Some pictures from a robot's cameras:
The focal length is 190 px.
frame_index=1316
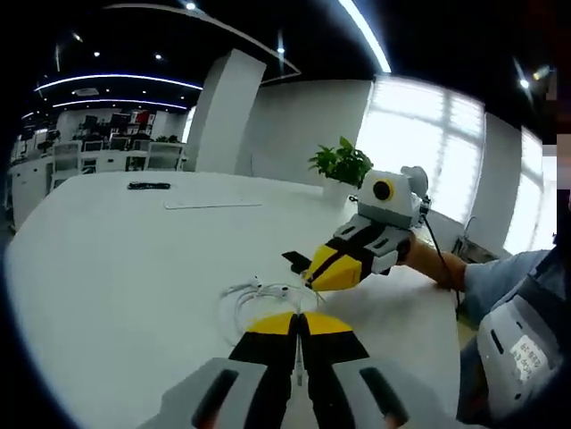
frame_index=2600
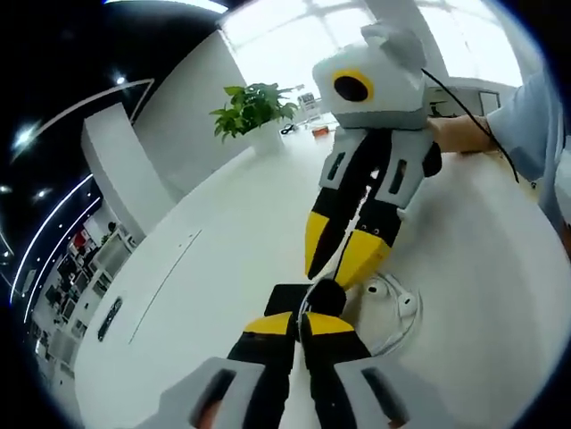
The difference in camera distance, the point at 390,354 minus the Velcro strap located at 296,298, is -6.4 cm.
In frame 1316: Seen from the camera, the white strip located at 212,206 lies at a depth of 40.4 cm.
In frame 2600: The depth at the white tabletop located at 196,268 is 25.9 cm.
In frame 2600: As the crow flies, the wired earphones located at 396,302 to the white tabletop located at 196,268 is 26.8 cm.
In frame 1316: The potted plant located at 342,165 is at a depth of 88.8 cm.
